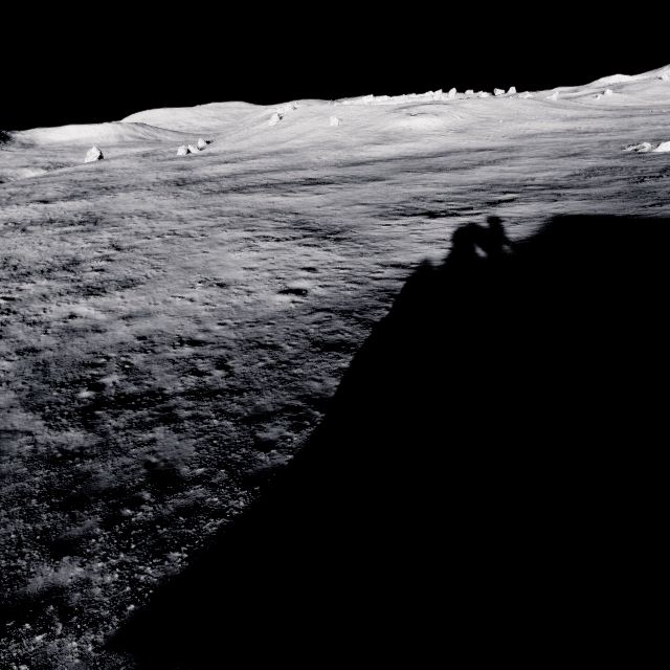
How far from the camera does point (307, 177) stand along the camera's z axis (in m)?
49.6

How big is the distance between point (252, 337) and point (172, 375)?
3.21 metres

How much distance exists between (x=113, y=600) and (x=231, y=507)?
83.7 inches

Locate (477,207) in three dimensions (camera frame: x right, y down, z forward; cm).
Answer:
(1185, -1055, 2778)

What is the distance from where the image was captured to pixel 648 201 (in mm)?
22609

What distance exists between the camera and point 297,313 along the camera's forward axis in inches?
583

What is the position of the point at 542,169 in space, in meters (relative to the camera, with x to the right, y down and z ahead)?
(24.83, -19.83, 40.03)

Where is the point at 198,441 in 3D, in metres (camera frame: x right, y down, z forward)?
(-3.46, 2.69, 8.49)

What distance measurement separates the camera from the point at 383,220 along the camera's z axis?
2706 centimetres

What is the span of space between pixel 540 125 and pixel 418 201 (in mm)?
69366

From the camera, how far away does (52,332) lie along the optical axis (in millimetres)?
15656

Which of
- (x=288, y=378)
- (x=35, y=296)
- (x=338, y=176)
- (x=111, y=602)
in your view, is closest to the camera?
(x=111, y=602)

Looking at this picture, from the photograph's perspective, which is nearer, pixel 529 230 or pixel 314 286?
pixel 314 286

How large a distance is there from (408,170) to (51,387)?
4839cm

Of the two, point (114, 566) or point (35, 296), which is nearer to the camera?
point (114, 566)

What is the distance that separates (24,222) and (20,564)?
46.9 metres

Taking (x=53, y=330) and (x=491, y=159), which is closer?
(x=53, y=330)

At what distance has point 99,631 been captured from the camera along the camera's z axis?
499 centimetres

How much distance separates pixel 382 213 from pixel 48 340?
24.5 meters

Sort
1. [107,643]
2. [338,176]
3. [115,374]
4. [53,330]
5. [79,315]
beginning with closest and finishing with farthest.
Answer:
[107,643]
[115,374]
[53,330]
[79,315]
[338,176]

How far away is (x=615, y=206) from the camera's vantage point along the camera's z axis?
74.7ft

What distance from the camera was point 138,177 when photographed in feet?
220

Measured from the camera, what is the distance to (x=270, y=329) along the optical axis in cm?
1380
